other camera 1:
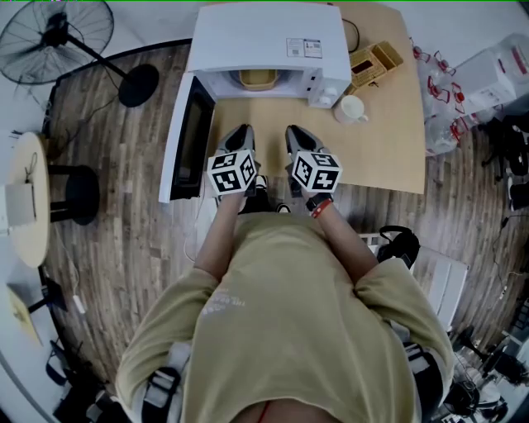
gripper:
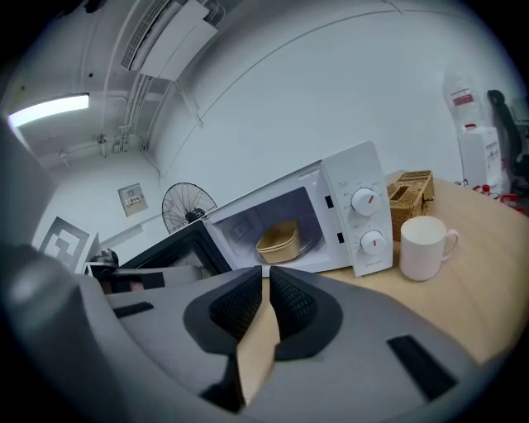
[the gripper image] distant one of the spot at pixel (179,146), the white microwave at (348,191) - The spot at pixel (179,146).
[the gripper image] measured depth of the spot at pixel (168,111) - 157.6 centimetres.
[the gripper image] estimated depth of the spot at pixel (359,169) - 15.7 centimetres.
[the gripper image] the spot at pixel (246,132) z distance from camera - 113.3 centimetres.
